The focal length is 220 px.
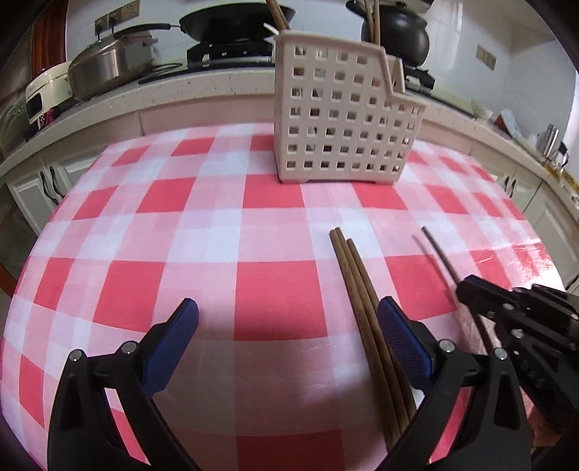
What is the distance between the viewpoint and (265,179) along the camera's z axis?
22.7 cm

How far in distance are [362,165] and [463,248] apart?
0.458 feet

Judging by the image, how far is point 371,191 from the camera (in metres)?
0.227

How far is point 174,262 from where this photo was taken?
15.1 centimetres

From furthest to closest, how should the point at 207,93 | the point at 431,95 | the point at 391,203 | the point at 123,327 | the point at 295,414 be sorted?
the point at 431,95 > the point at 207,93 > the point at 391,203 > the point at 123,327 > the point at 295,414

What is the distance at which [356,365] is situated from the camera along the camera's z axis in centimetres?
11.2

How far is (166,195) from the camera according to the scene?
20.4cm

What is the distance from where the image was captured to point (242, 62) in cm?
38.6

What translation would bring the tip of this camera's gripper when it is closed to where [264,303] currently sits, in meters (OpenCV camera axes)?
(-0.015, 0.006, 0.006)

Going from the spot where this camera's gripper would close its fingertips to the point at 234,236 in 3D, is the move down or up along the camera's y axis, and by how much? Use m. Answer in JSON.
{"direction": "up", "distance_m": 0.036}

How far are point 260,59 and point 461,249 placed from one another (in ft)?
1.784

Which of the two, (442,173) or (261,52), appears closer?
(442,173)

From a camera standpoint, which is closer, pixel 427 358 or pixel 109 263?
pixel 427 358

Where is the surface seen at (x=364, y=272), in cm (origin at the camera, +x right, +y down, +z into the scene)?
(5.5, 2.4, 15.5)

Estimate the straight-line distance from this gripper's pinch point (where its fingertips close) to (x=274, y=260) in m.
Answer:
0.037

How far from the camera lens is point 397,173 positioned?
0.226 metres

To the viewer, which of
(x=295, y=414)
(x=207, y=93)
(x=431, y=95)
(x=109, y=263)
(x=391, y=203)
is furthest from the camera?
(x=431, y=95)

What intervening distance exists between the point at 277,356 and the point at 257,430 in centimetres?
4.6

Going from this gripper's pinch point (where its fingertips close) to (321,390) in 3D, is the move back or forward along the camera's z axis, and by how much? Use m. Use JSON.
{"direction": "back", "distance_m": 0.029}

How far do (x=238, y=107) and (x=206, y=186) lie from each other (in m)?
0.191

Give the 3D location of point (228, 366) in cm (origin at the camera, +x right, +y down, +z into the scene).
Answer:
(-3.4, 7.2, 10.8)

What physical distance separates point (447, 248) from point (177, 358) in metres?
0.232

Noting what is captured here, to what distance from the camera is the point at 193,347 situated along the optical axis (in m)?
0.113

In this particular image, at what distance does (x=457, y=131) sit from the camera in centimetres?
33.6

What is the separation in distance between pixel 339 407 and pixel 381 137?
0.737 feet

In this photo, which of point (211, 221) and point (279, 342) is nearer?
point (279, 342)

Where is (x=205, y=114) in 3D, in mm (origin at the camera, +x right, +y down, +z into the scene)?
(-141, -210, 318)
